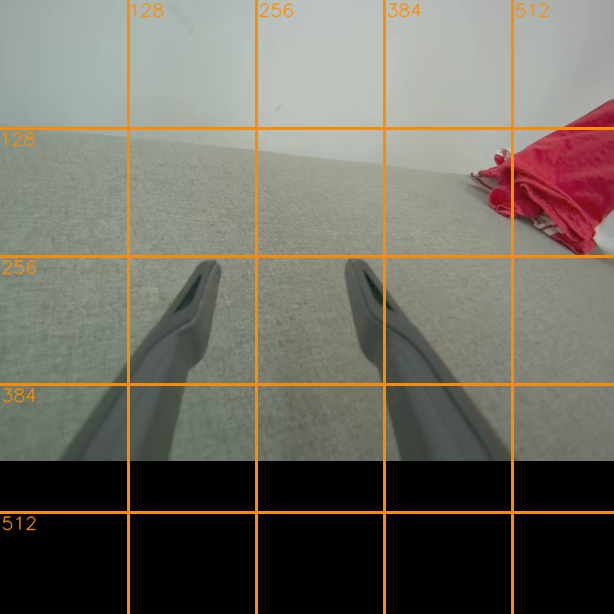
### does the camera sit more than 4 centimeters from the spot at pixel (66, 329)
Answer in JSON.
{"value": true}

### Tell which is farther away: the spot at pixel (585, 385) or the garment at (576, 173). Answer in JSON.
{"value": "garment at (576, 173)"}

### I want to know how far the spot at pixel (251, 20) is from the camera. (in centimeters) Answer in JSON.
{"value_cm": 41}

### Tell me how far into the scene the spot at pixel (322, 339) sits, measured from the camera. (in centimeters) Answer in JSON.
{"value_cm": 13}

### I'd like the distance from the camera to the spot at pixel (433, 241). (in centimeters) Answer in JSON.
{"value_cm": 24}

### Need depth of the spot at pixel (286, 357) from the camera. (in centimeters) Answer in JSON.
{"value_cm": 12}

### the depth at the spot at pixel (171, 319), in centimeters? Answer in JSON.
{"value_cm": 7}

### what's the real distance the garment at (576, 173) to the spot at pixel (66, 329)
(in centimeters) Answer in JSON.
{"value_cm": 47}

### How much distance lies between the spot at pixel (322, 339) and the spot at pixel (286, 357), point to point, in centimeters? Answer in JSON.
{"value_cm": 2}

